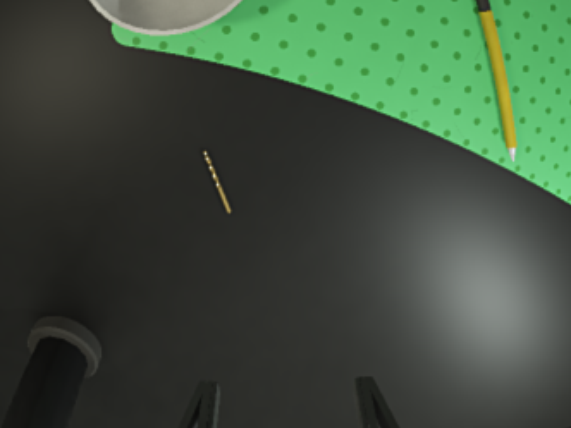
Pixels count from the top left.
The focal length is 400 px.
<question>Checking: how far is point x=518, y=71 from my camera right now?</question>
<answer>273 millimetres</answer>
<question>Compute the depth of the pen at x=497, y=71 in camera coordinates.</question>
<answer>265 millimetres</answer>
<question>If I'm looking through this camera, how far away is point x=544, y=337?</question>
<answer>430 millimetres</answer>
<question>Which of these two is further from the camera: point x=282, y=43, point x=284, y=164?</question>
<answer>point x=284, y=164</answer>
<question>Please compute the straight-line distance between point x=282, y=43 and the pen at x=497, y=71.</question>
<answer>161 millimetres</answer>
<question>Which is farther away in this picture, point x=62, y=165 or point x=566, y=406?</question>
<answer>point x=566, y=406</answer>
<question>I'd like the distance from the camera to point x=442, y=198.</question>
<answer>329 millimetres</answer>
<question>I'd like to know the distance between point x=518, y=71 and point x=284, y=164.</question>
<answer>207 millimetres</answer>
